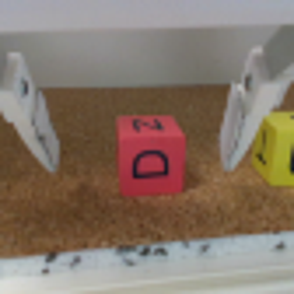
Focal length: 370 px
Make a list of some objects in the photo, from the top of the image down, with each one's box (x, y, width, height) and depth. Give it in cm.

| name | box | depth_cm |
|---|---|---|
| yellow letter cube | [252, 112, 42, 74] | 20.1 |
| red letter cube | [116, 116, 70, 80] | 19.0 |

